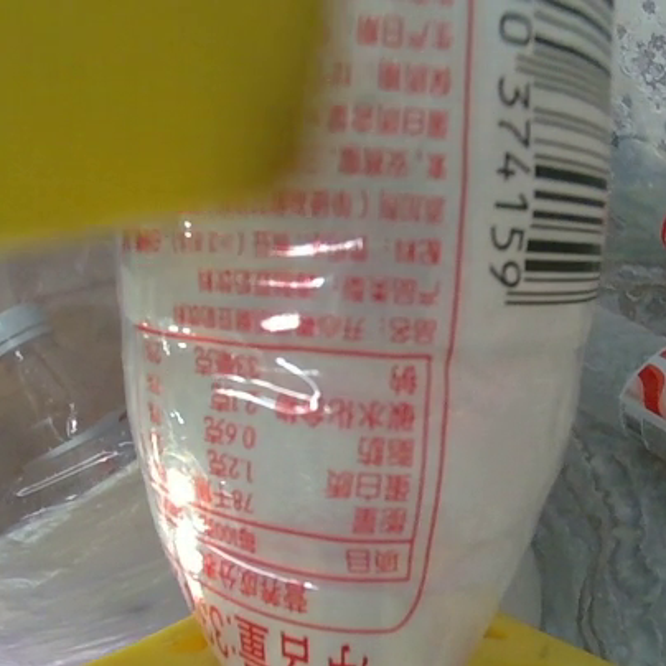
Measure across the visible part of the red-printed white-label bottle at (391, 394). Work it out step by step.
Actual size: about 4.8 cm
Opposite edges: (126, 387), (575, 399)
Size in the image = sqrt((575 - 126)^2 + (399 - 387)^2) = 449 px
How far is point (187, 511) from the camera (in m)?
0.06
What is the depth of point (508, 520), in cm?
6.3
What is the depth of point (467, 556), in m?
0.06
